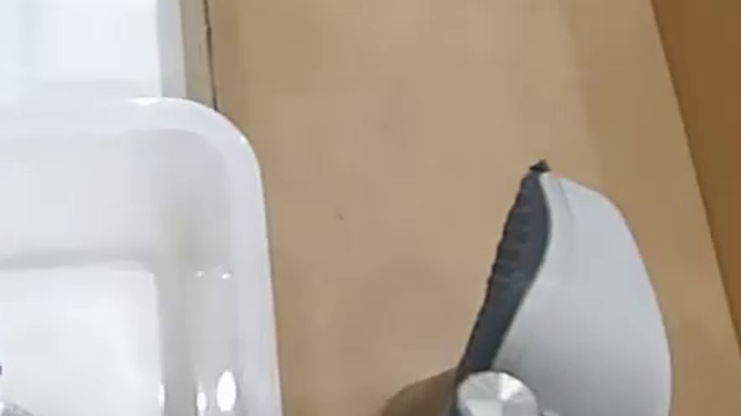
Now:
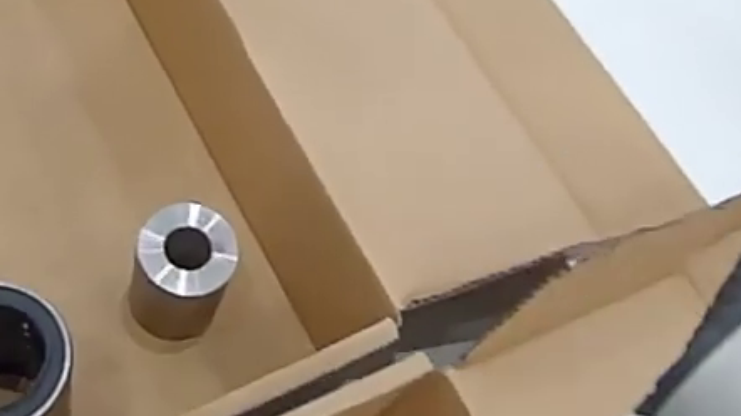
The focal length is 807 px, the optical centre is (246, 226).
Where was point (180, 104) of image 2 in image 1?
[686, 148]
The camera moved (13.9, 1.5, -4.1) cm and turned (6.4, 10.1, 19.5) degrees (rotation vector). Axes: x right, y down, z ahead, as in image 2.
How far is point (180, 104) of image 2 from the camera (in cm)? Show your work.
In image 1: (686, 148)
Lens distortion: too large to triangulate
Depth ≈ 39.0 cm
